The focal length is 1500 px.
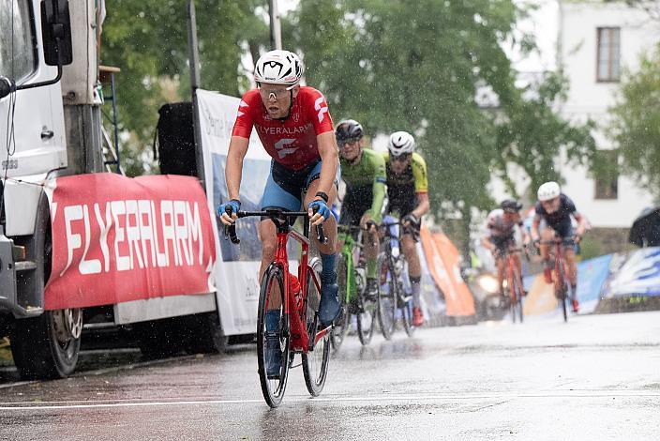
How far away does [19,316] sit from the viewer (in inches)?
404

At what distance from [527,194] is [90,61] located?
152 feet

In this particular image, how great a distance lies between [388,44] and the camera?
35750mm

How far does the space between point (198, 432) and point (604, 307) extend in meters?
19.0

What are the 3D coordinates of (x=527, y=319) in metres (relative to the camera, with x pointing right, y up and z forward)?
(3.47, -1.74, 26.38)

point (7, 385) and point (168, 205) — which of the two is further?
point (168, 205)

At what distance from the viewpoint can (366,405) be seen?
27.1 ft

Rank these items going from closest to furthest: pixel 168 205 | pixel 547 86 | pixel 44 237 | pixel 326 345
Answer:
pixel 326 345, pixel 44 237, pixel 168 205, pixel 547 86

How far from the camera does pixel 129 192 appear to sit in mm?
12414

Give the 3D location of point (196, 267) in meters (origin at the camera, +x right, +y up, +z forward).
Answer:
(-1.21, -0.43, 13.61)

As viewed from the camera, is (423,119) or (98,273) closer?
(98,273)

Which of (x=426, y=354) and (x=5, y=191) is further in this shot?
(x=426, y=354)

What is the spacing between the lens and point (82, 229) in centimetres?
1147

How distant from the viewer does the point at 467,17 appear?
35469 mm

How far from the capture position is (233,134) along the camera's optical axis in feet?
28.3

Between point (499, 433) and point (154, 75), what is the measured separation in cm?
1843

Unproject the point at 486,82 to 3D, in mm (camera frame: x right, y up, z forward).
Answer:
(3916, 3469, 37656)

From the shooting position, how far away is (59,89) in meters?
11.1

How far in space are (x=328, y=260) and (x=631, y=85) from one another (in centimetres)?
4148

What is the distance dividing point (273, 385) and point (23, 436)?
153 centimetres

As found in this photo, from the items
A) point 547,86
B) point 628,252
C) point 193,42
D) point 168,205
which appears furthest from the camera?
point 547,86

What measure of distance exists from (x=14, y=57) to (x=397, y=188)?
19.3 feet

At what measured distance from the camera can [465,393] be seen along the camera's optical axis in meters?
8.80
